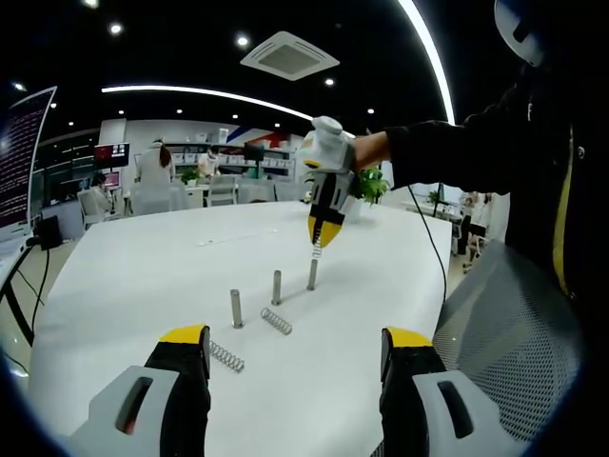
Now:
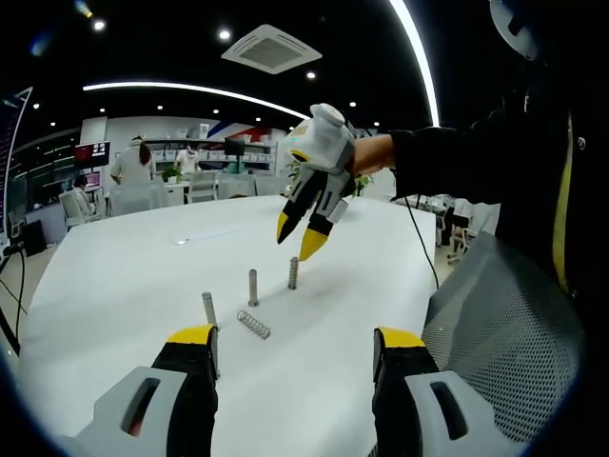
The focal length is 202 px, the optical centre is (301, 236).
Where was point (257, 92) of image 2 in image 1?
[276, 98]
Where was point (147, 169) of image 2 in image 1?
[168, 172]
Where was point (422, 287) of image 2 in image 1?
[434, 290]
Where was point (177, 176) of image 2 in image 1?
[196, 179]
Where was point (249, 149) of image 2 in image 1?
[269, 155]
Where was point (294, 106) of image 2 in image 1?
[313, 112]
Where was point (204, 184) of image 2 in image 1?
[223, 188]
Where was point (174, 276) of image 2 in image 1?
[197, 275]
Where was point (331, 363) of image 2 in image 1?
[346, 359]
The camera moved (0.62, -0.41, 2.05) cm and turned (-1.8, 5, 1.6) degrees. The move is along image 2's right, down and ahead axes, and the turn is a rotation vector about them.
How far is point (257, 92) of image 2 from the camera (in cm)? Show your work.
In image 1: (276, 98)
Lens distortion: too large to triangulate
Estimated depth ≈ 361.4 cm
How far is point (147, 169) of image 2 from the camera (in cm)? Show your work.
In image 1: (168, 172)
Lens distortion: too large to triangulate
Estimated depth ≈ 174.8 cm
